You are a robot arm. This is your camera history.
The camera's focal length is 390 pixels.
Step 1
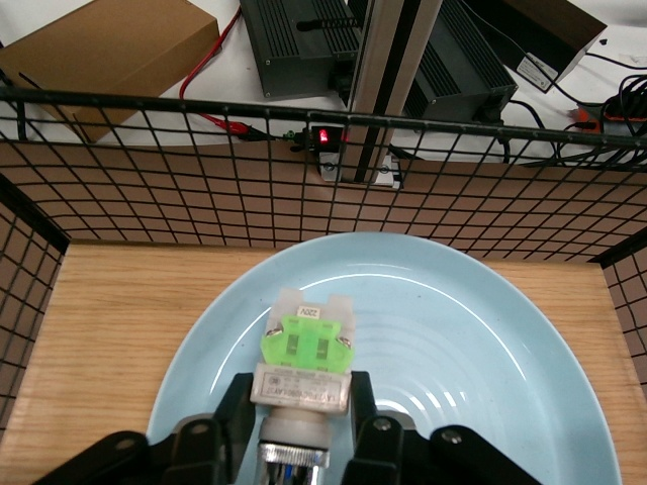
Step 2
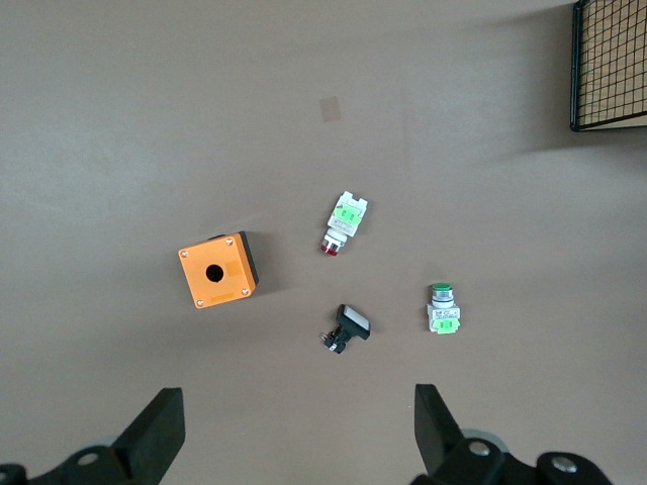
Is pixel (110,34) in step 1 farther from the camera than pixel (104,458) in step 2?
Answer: Yes.
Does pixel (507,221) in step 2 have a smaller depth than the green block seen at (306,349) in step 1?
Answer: No.
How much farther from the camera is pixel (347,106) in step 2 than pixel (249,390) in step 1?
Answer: 356 millimeters.
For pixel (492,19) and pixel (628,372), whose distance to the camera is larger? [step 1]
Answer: Pixel (492,19).
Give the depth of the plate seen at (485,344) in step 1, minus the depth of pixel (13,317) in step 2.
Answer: -360 millimeters.
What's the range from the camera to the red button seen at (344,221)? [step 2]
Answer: 504 millimeters.
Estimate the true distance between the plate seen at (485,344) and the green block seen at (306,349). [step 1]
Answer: 93 millimeters.
